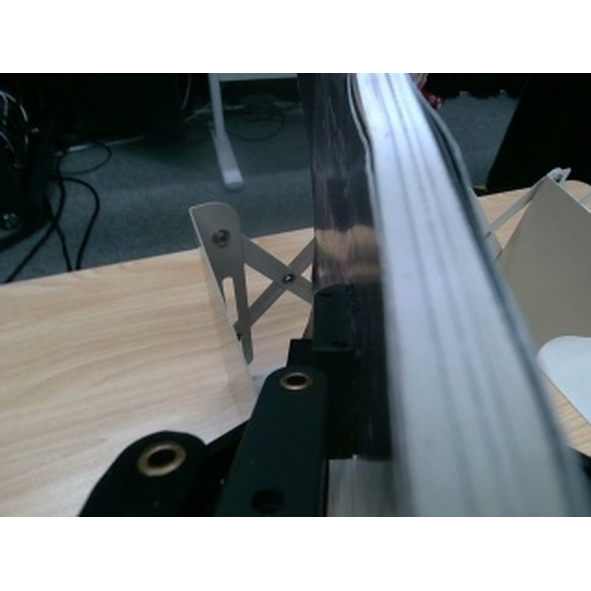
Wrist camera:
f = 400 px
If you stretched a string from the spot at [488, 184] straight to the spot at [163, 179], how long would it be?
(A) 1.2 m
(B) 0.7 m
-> A
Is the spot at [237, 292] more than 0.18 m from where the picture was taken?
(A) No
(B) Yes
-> B
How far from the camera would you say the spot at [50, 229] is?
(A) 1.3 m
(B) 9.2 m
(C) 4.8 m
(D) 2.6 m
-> A
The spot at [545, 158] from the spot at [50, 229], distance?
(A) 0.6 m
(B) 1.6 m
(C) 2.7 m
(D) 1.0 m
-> B
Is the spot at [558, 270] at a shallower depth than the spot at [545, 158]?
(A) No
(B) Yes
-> B
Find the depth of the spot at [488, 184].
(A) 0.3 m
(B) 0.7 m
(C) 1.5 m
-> C
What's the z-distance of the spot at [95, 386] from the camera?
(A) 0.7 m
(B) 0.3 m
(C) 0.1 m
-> B
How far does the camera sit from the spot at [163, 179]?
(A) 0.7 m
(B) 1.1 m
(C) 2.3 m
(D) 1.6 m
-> D
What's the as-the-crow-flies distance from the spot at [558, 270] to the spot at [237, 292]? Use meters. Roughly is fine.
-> 0.2 m
